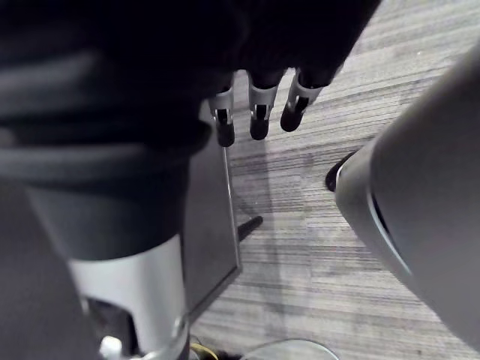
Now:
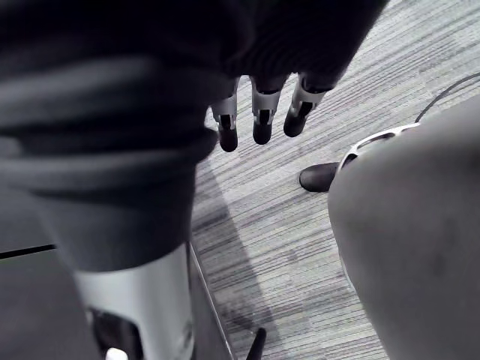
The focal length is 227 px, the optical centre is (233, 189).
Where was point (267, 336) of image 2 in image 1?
[263, 224]
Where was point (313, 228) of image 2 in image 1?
[340, 136]
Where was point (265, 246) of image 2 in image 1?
[287, 145]
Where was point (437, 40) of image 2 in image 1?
out of view
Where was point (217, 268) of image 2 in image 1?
[236, 158]
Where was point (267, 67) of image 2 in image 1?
on the gripper
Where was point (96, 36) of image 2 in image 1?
on the gripper
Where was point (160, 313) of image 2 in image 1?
on the gripper
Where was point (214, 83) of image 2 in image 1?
on the gripper
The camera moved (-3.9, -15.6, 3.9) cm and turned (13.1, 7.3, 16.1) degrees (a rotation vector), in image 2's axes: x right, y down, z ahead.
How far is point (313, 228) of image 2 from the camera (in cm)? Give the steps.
Match in image 1: (340, 136)
Lens distortion: small
With the camera's turn undone = (340, 136) rotated by (-13.1, -7.3, -16.1) degrees = (293, 168)
Parallax in y = 168 - 228 = -60 px
Pixels from centre = 168 - 189 = -21 px
Depth = (focal length × move down - pixels from centre × move ahead) / parallax = (227 × (-15.6) - (-21) × 3.9) / (-60) = (-3541.2 - (-81.9)) / (-60) = -3459.3 / (-60) = 57.7 cm
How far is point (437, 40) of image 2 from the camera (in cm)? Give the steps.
Match in image 1: out of view, so can't triangulate
Depth ≈ 50.5 cm
